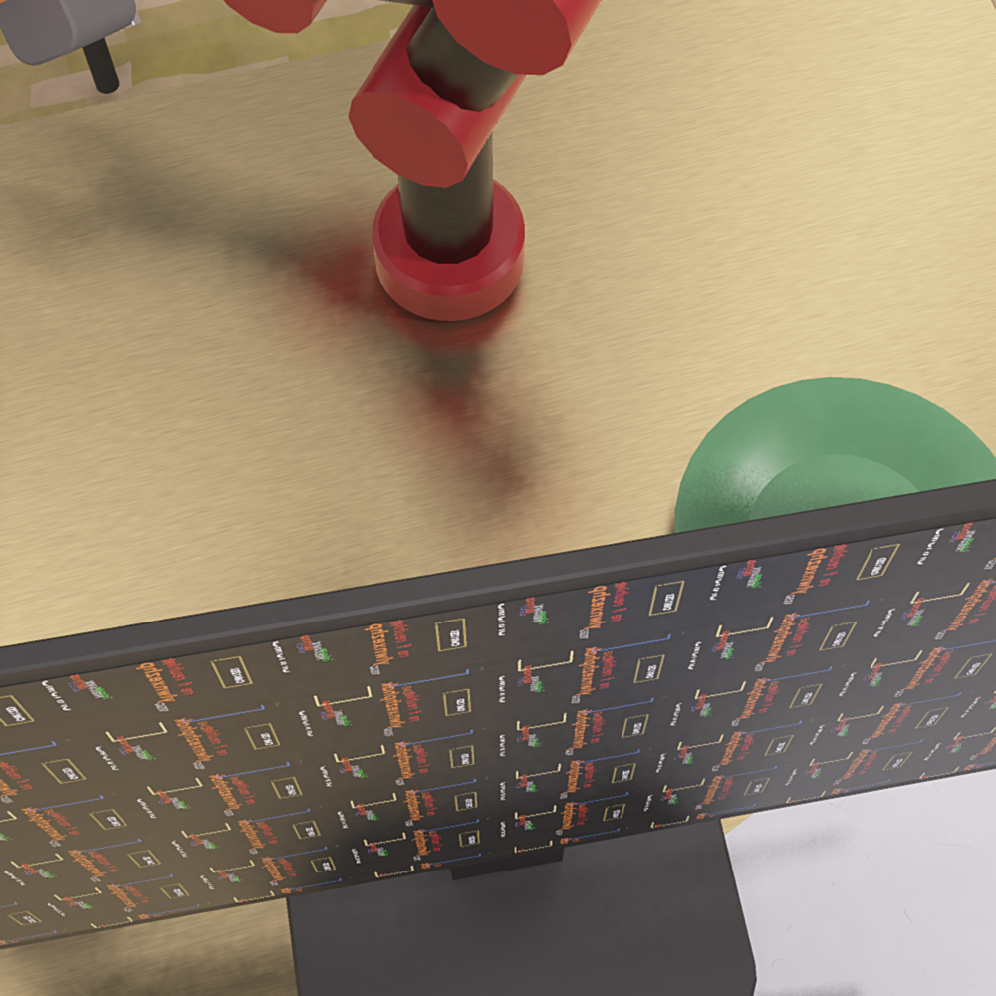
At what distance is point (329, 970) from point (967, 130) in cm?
62.7

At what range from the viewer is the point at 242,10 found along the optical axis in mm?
866

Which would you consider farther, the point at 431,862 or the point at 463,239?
the point at 463,239

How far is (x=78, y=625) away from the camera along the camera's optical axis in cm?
86.9

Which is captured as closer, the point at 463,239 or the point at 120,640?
the point at 120,640

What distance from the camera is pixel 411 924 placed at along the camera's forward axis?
79.1cm

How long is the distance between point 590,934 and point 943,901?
177 millimetres

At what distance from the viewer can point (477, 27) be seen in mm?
707

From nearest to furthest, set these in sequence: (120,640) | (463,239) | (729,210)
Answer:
(120,640), (463,239), (729,210)

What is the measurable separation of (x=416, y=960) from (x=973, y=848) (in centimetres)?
28.4

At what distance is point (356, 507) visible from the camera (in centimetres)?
89.7

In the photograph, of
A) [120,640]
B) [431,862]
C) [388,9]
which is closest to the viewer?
[120,640]

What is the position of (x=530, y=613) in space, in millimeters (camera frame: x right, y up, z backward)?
(9, -32, -453)

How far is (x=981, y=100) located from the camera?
1.01 m

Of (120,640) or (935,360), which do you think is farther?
(935,360)

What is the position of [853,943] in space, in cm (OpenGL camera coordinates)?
(17.4, -21.9, -79.6)

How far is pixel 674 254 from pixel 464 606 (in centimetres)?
56.6

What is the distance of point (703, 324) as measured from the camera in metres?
0.95

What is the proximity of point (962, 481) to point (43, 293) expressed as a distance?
53.9 centimetres

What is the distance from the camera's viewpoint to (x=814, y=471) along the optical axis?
90.0 cm

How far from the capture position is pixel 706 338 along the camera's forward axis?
0.94m

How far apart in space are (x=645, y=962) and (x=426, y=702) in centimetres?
33.2

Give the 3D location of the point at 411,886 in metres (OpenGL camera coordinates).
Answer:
(-0.042, -0.192, -0.799)
